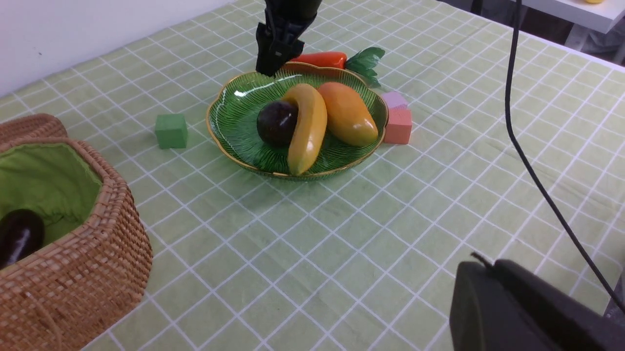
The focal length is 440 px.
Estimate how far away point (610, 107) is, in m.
0.679
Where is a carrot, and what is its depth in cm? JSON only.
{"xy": [330, 59], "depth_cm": 68.9}
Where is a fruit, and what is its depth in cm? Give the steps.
Location: (352, 127)
Edge pixels: (327, 123), (365, 105)
Span in pixels = √((365 - 327)² + (123 - 105)²) = 42 px
Actual span ≈ 5.5 cm
Distance = focal length · actual span / span in pixels = 440 · 5.5 / 42 = 57.6 cm
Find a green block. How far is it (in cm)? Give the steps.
Location: (170, 129)
Edge pixels: (170, 114), (171, 148)
Span in pixels = √((171 - 170)² + (148 - 114)²) = 34 px
Actual span ≈ 4.4 cm
Distance = focal length · actual span / span in pixels = 440 · 4.4 / 34 = 56.9 cm
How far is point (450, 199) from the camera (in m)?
0.533
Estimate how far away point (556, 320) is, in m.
0.086
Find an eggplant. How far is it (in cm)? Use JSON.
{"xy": [22, 228], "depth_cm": 41.7}
